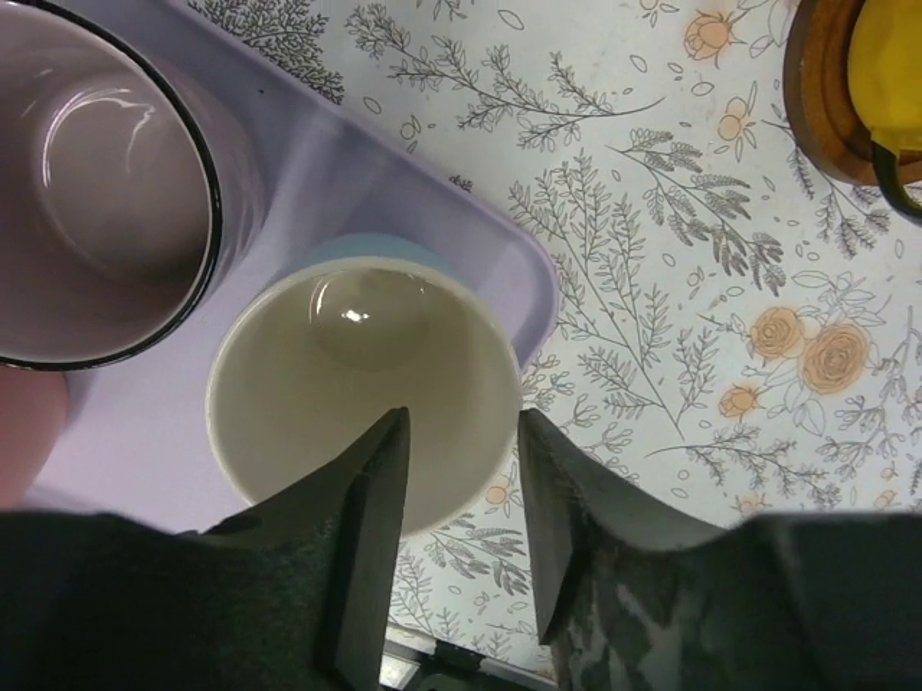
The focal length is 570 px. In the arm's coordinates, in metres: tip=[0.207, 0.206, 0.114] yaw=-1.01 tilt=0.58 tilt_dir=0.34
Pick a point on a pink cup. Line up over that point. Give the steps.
Pink cup: pixel (33, 396)
Going straight down, the gripper lands at: (441, 350)
Gap right in the picture ≈ -0.149 m
Gap up in the picture ≈ -0.014 m
Picture right, in the arm's axes = (cos(yaw), sin(yaw)) = (cos(-1.01), sin(-1.01)) = (0.532, -0.847)
Picture up, in the arm's axes = (-sin(yaw), cos(yaw)) = (0.847, 0.532)
Move = gap right · picture right + gap up · picture up = -0.149 · (0.532, -0.847) + (-0.014) · (0.847, 0.532) = (-0.091, 0.119) m
Target = tip + move = (0.207, 0.206) + (-0.091, 0.119) = (0.116, 0.325) m
Distance to move = √((-0.091)² + 0.119²) = 0.150 m
Lined up to begin with (within 0.02 m)? 0.150 ≥ 0.02, so no
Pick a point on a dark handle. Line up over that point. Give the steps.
Dark handle: pixel (885, 159)
Going straight down, the gripper lands at: (441, 350)
Gap right in the picture ≈ 0.182 m
Gap up in the picture ≈ 0.068 m
Picture right, in the arm's axes = (cos(yaw), sin(yaw)) = (cos(-1.01), sin(-1.01)) = (0.532, -0.847)
Picture up, in the arm's axes = (-sin(yaw), cos(yaw)) = (0.847, 0.532)
Move = gap right · picture right + gap up · picture up = 0.182 · (0.532, -0.847) + 0.068 · (0.847, 0.532) = (0.154, -0.118) m
Target = tip + move = (0.207, 0.206) + (0.154, -0.118) = (0.361, 0.088) m
Distance to move = √(0.154² + (-0.118)²) = 0.194 m
Lined up to begin with (within 0.02 m)? 0.194 ≥ 0.02, so no
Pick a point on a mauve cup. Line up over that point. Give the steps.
Mauve cup: pixel (133, 190)
Going straight down, the gripper lands at: (441, 350)
Gap right in the picture ≈ -0.114 m
Gap up in the picture ≈ 0.057 m
Picture right, in the arm's axes = (cos(yaw), sin(yaw)) = (cos(-1.01), sin(-1.01)) = (0.532, -0.847)
Picture up, in the arm's axes = (-sin(yaw), cos(yaw)) = (0.847, 0.532)
Move = gap right · picture right + gap up · picture up = -0.114 · (0.532, -0.847) + 0.057 · (0.847, 0.532) = (-0.012, 0.127) m
Target = tip + move = (0.207, 0.206) + (-0.012, 0.127) = (0.195, 0.333) m
Distance to move = √((-0.012)² + 0.127²) = 0.128 m
Lined up to begin with (within 0.02 m)? 0.128 ≥ 0.02, so no
